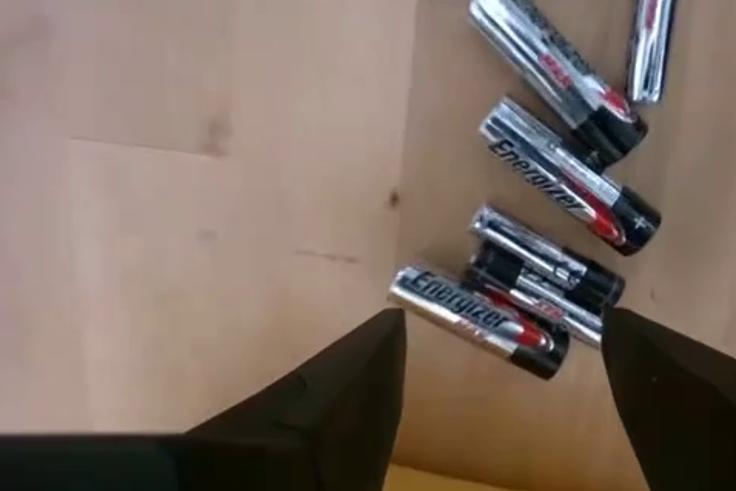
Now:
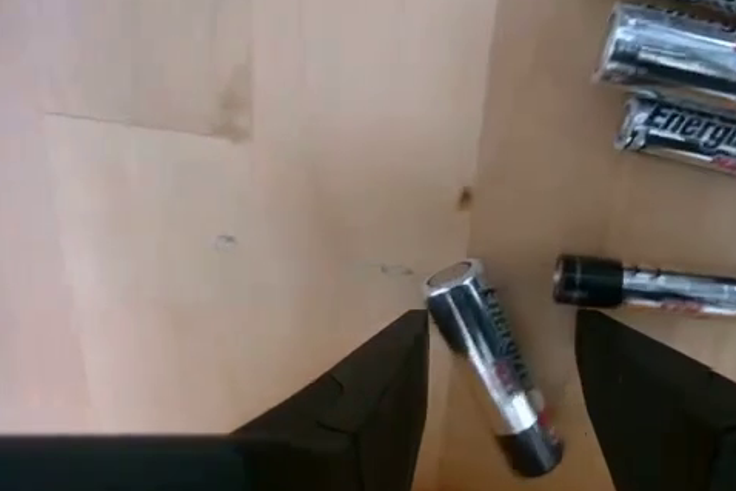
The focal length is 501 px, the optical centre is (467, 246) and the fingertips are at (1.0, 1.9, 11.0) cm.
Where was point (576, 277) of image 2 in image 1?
[488, 261]
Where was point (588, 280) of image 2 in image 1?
[497, 262]
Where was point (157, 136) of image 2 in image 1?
[156, 154]
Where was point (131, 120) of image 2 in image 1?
[135, 142]
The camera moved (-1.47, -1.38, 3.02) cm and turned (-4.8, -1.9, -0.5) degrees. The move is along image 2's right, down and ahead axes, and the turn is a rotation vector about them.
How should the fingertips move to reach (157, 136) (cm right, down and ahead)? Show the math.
Same point in image 1: (156, 154)
Lens distortion: small
Without the rotation = (156, 154) rotated by (4.8, 1.9, 0.5) degrees = (174, 109)
Shift in y = 109 - 136 = -27 px
Pixels from centre = 109 - 246 = -137 px
Depth = (focal length * move down - pixels from centre * move ahead) / shift = (501 * (-1.38) - (-137) * 3.02) / (-27) = (-691.38 - (-413.74)) / (-27) = -277.64 / (-27) = 10.3 cm
Right of the camera = (x - centre x) * depth / focal length = (157 - 467) * 10.3 / 501 = -6.4 cm
Down from the camera = (y - centre y) * depth / focal length = (136 - 246) * 10.3 / 501 = -2.3 cm
From the fingertips = (right, down, depth) - fingertips = (-6.4, -2.3, 10.3) - (1.0, 1.9, 11.0) = (-7.4, -4.2, -0.7) cm
Between the fingers? no
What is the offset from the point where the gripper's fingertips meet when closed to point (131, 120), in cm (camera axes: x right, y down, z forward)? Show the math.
Same point in image 1: (135, 142)
Lens distortion: small, but there's too little parallax to triangulate reliably
Depth by eye ~ 10.2 cm
Right of the camera = (x - centre x) * depth / focal length = (131 - 467) * 10.2 / 501 = -6.8 cm
Down from the camera = (y - centre y) * depth / focal length = (120 - 246) * 10.2 / 501 = -2.6 cm
From the fingertips = (right, down, depth) - fingertips = (-6.8, -2.6, 10.2) - (1.0, 1.9, 11.0) = (-7.8, -4.5, -0.8) cm
Between the fingers? no
